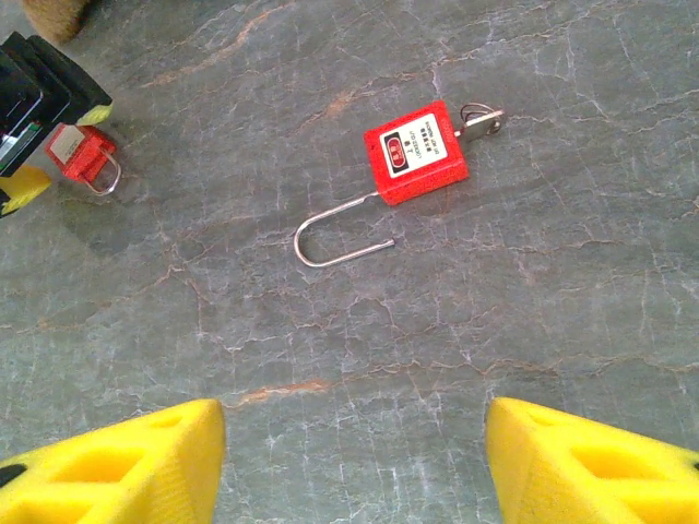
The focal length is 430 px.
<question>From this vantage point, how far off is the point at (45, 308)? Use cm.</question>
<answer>The point at (45, 308) sits about 31.9 centimetres away.</answer>
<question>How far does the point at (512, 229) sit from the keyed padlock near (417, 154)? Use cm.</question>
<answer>Around 5.9 centimetres, point to point.</answer>
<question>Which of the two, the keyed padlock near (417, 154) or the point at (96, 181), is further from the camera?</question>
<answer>Probably the point at (96, 181).</answer>
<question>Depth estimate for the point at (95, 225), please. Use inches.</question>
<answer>It's about 12.7 inches away.</answer>
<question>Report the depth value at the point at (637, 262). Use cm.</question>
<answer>Close to 18.4 centimetres.</answer>
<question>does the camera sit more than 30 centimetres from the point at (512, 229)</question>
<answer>no</answer>
